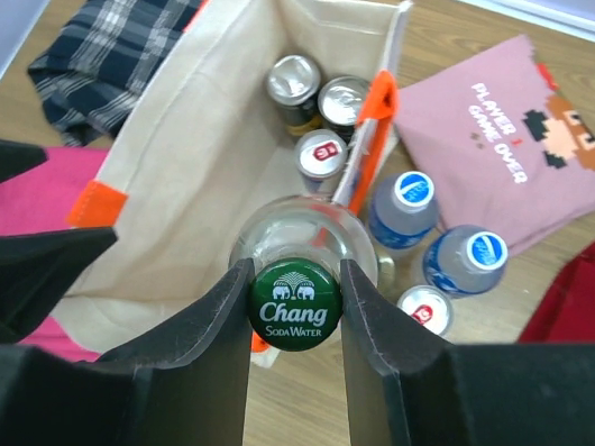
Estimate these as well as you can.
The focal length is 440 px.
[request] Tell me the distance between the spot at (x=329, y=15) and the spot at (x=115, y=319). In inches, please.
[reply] 12 inches
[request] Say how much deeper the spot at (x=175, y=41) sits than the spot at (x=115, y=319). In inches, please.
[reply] 10 inches
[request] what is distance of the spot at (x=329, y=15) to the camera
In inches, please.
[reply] 14 inches
